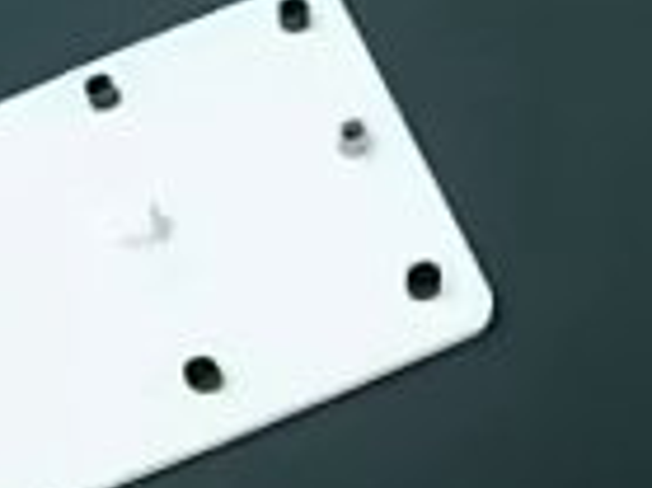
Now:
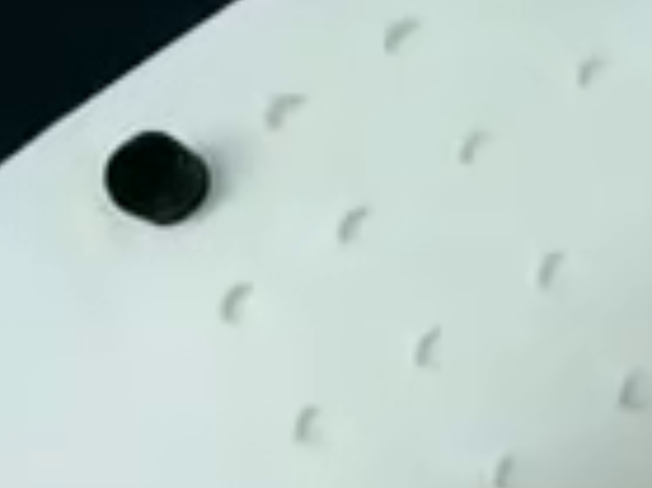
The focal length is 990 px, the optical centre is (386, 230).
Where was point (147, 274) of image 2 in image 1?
[88, 127]
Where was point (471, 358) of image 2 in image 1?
[195, 167]
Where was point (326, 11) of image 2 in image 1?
[174, 47]
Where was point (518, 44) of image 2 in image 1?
[239, 66]
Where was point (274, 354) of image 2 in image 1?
[126, 158]
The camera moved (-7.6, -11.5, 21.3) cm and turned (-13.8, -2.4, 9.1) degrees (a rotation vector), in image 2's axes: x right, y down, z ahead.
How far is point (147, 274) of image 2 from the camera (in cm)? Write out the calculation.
Same point in image 1: (88, 127)
Lens distortion: too large to triangulate
Estimated depth ≈ 14.1 cm
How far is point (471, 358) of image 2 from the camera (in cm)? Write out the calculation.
Same point in image 1: (195, 167)
Lens distortion: small
Corrected for the turn = (195, 167) rotated by (13.8, 2.4, -9.1) degrees = (203, -49)
Parallax in y = -49 - 358 = -407 px
Pixels from centre = -49 - 230 = -279 px
Depth = (focal length · move down - pixels from centre · move ahead) / parallax = (990 · (-11.5) - (-279) · 21.3) / (-407) = (-11385 - (-5942.7)) / (-407) = -5442.3 / (-407) = 13.4 cm
